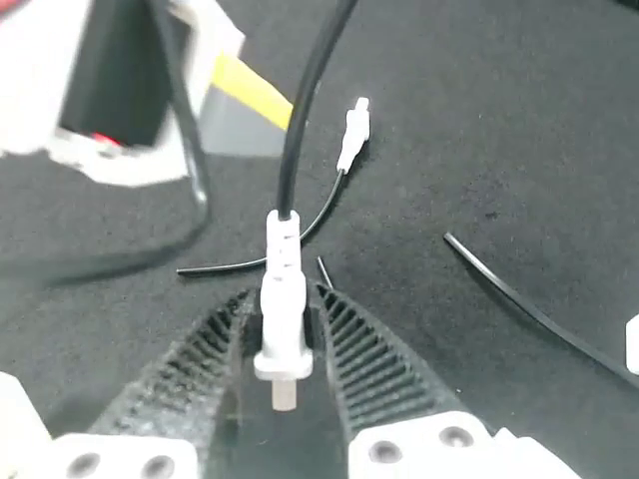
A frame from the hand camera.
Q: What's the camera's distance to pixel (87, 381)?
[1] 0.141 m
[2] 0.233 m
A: 2
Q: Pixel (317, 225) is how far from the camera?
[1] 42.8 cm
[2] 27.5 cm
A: 2
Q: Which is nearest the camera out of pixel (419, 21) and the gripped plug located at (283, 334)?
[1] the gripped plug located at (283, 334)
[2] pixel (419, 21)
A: 1
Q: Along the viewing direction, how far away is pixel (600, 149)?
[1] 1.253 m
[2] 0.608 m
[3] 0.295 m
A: 3
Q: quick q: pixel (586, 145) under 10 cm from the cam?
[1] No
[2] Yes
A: 1
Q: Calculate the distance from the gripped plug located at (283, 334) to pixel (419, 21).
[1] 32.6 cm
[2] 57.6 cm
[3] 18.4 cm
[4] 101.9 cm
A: 1
